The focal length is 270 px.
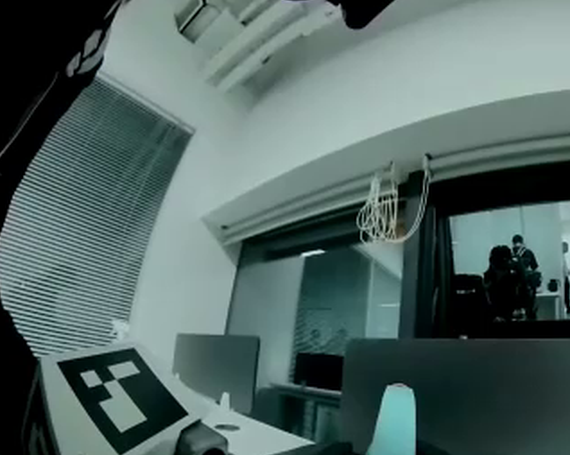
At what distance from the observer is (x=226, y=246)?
2024 mm

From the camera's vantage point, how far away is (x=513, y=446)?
0.200 metres

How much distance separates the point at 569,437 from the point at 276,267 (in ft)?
5.934

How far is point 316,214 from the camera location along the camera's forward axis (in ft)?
4.425

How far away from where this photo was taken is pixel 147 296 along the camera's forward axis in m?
1.623

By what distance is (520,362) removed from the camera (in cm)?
25.1

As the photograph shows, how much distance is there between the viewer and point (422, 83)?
38.17 inches

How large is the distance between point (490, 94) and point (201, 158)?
176.4 cm

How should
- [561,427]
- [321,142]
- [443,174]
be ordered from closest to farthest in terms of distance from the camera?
[561,427] → [443,174] → [321,142]

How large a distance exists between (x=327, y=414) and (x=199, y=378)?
2.664 feet

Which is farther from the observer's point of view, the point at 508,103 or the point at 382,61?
the point at 382,61

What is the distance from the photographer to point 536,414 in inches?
7.81

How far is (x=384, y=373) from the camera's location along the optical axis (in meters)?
0.419

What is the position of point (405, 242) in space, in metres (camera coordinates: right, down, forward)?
(0.435, 0.041, 0.943)

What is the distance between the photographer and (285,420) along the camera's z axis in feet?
4.692

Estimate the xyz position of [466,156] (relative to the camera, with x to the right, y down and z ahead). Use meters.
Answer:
(0.607, -0.289, 0.842)

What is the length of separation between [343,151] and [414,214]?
1.237 feet

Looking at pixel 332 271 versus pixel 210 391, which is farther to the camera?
pixel 332 271

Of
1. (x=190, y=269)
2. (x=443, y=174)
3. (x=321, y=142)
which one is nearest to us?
(x=443, y=174)

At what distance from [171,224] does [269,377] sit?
3.730 ft

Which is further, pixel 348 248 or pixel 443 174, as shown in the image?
pixel 348 248

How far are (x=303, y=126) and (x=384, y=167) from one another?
53.6cm

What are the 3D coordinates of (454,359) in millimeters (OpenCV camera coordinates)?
(258, 199, 332)
